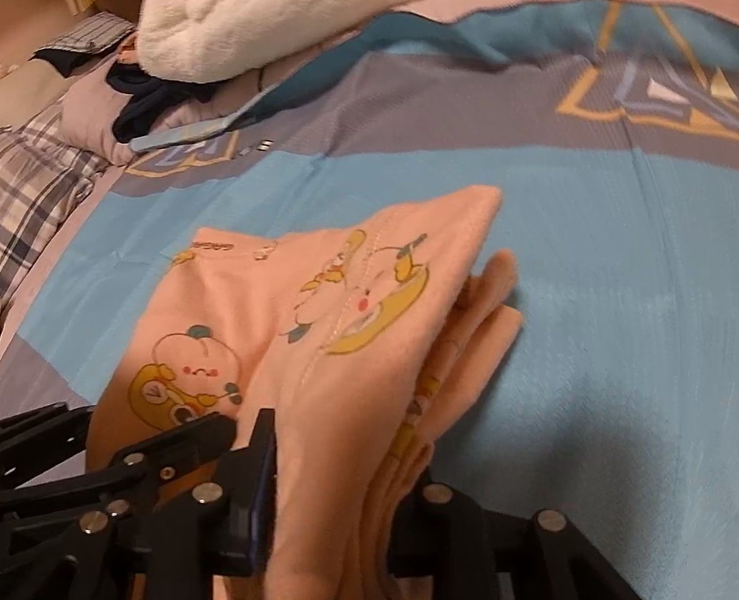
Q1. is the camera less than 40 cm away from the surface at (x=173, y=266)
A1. Yes

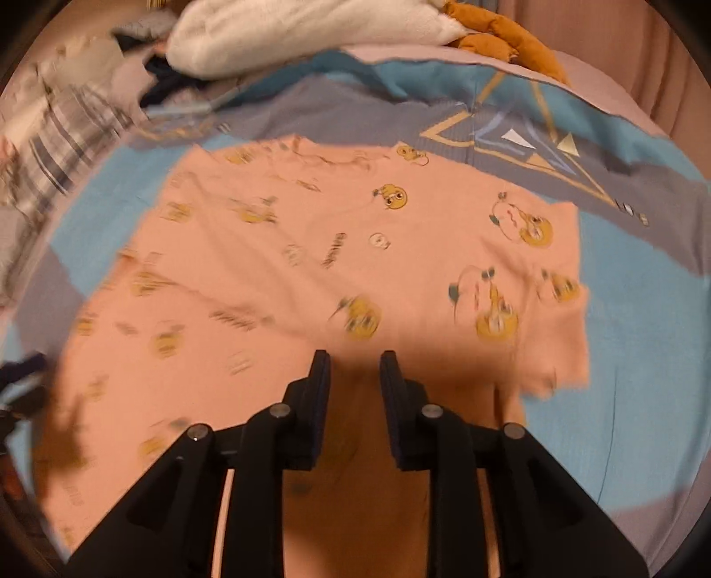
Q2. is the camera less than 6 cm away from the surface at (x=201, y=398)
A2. No

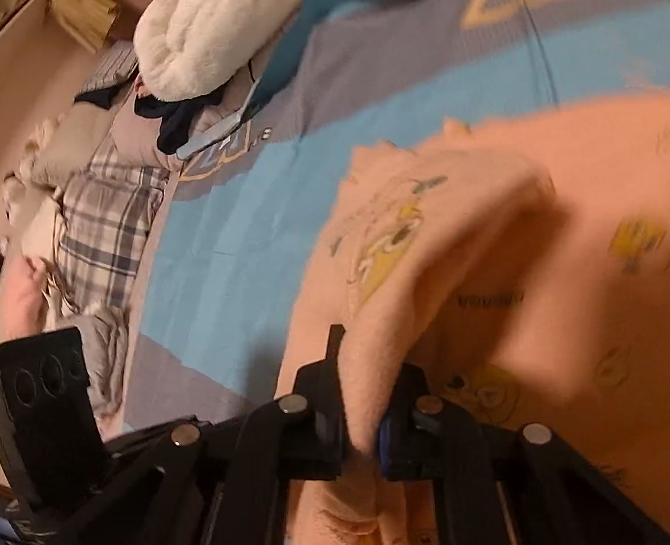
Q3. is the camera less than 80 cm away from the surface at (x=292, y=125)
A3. Yes

